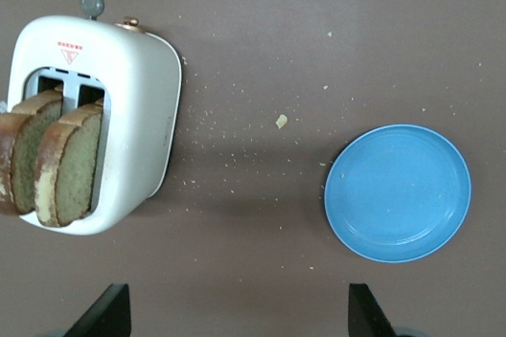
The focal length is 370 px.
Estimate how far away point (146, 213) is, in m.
0.55
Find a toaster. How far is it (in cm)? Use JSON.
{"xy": [119, 63], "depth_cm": 35.0}
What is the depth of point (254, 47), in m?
0.49
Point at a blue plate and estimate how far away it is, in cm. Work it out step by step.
Position in the image: (398, 190)
Edges: (325, 193), (471, 193)
Size in pixels = 471 - 325 = 146 px
Actual size ≈ 19.7 cm
Depth = focal length × actual size / size in pixels = 370 × 19.7 / 146 = 49.9 cm
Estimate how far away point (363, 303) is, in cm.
13.0
